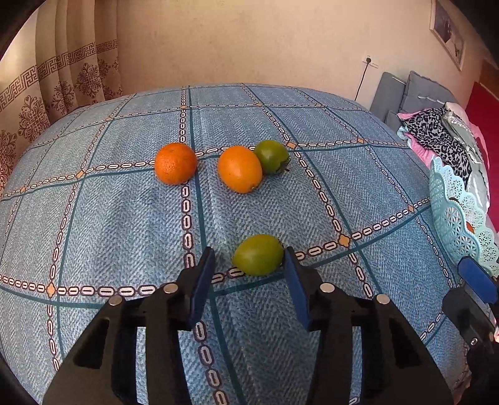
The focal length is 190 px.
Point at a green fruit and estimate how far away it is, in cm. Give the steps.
Location: (258, 254)
Opposite edges: (246, 274), (273, 236)
Apparent span = √((273 − 246)² + (274 − 236)²) = 47 px
Physical span ≈ 2.8 cm
Depth = focal length × physical span / apparent span = 190 × 2.8 / 47 = 11.3 cm
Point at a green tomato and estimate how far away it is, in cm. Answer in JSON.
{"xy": [272, 156], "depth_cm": 16.5}
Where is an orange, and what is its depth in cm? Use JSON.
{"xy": [175, 163], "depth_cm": 14.5}
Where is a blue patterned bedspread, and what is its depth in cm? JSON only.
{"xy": [109, 224], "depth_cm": 12.5}
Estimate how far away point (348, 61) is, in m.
0.85
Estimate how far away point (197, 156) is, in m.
0.19
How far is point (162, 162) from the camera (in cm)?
14.4
